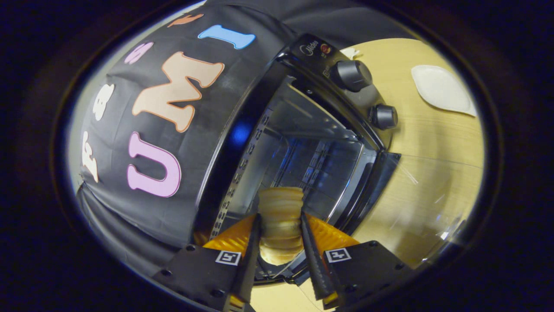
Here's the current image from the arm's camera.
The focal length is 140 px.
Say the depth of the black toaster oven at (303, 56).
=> 7.5cm
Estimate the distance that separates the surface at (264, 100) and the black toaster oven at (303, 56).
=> 5.2cm
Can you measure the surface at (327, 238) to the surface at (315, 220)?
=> 3.4cm
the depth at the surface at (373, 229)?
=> 14.1cm
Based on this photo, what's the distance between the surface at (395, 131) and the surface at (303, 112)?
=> 15.8cm
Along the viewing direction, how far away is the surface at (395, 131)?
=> 16.6cm
